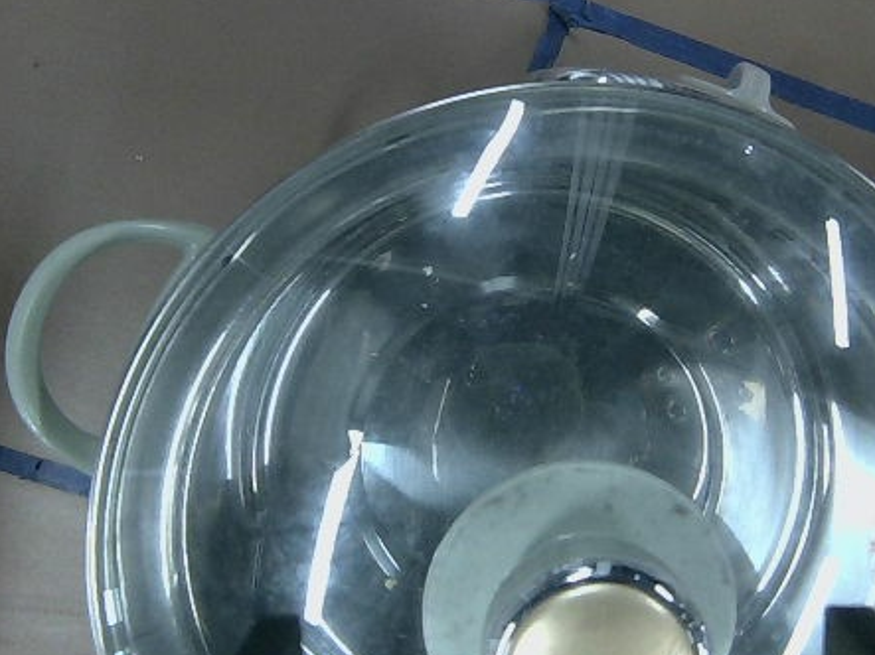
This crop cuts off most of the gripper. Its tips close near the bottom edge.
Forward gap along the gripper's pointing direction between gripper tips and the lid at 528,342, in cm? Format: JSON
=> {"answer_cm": 12.7}
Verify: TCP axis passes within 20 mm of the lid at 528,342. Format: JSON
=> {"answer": false}
